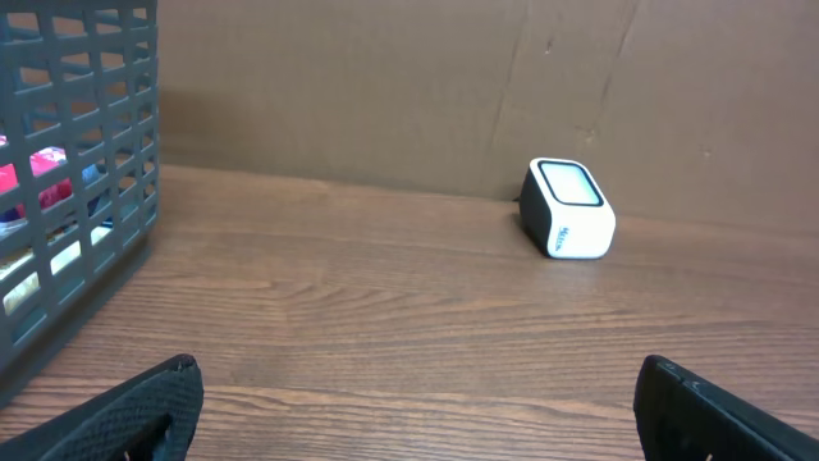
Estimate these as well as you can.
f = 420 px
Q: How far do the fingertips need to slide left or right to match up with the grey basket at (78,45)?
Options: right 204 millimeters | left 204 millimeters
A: left 204 millimeters
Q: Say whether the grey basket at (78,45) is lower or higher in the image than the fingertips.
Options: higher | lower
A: higher
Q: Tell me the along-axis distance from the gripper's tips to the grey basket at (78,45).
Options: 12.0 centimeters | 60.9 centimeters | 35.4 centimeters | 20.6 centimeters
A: 20.6 centimeters
